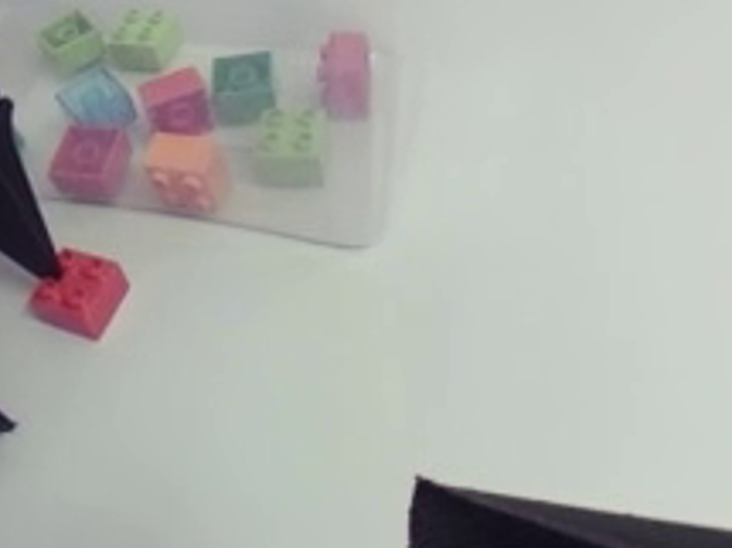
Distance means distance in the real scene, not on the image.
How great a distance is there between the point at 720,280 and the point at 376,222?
0.164 metres

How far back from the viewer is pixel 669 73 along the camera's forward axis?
413 millimetres

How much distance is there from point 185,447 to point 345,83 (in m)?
0.155

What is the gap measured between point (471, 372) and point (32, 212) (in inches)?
7.55

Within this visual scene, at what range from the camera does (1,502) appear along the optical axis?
0.283m

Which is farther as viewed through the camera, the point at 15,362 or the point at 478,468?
the point at 15,362

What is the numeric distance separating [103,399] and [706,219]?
0.293 metres

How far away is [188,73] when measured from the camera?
252mm

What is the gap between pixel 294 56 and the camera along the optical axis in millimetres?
238

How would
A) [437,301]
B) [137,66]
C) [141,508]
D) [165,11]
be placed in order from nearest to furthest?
[165,11]
[137,66]
[141,508]
[437,301]

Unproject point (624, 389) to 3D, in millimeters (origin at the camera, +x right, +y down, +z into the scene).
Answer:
(109, 46, 307)

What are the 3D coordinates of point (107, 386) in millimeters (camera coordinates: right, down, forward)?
(-109, 48, 313)

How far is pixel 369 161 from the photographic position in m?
0.307

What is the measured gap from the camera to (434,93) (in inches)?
15.94

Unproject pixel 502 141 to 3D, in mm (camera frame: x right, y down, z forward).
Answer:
(70, -66, 385)

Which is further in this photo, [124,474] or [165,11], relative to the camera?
[124,474]

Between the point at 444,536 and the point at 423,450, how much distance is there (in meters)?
0.200

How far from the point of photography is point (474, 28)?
43.5 cm

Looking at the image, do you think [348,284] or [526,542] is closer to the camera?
[526,542]

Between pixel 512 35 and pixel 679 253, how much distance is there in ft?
0.539

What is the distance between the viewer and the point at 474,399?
0.307 m

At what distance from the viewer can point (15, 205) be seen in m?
0.287

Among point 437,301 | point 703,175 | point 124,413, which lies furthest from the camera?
point 703,175
